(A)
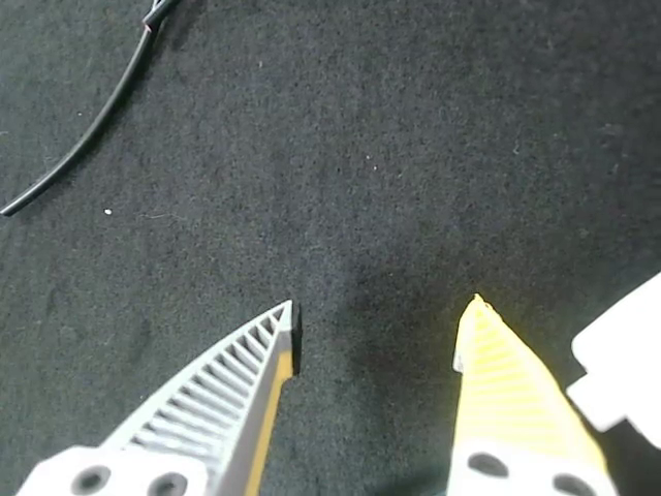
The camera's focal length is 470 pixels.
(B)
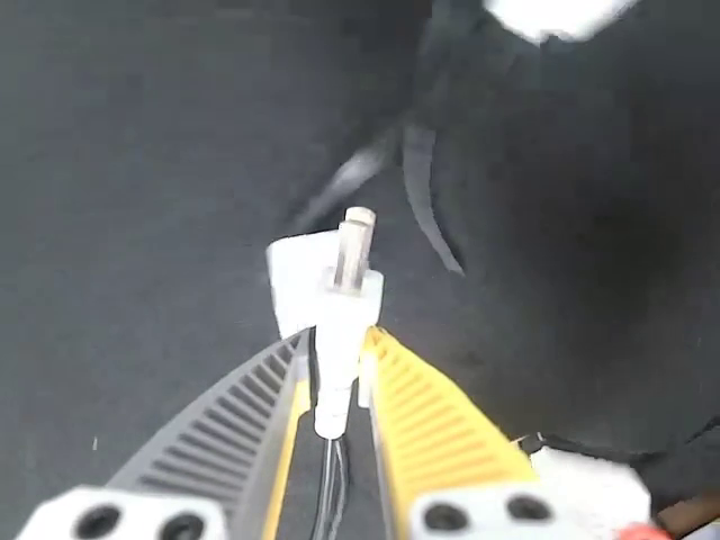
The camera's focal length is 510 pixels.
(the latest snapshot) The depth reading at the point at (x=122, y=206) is 7.7 inches.
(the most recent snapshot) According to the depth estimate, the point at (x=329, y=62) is 6.9 inches from the camera.
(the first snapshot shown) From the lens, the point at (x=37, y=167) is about 7.4 inches away.
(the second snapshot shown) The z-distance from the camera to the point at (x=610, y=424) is 9.8 inches.
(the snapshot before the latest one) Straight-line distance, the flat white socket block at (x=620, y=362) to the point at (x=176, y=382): 3.8 inches.
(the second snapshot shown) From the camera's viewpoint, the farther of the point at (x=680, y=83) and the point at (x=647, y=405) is the point at (x=647, y=405).
